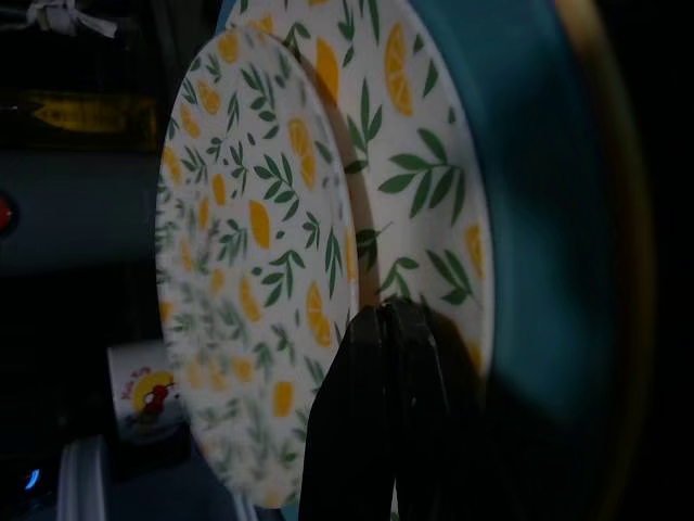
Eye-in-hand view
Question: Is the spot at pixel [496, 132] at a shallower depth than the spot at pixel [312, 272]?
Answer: yes

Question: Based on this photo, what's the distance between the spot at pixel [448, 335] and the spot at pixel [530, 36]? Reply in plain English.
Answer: ~5.7 cm

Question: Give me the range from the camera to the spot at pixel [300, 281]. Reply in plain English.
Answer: About 16.0 cm.

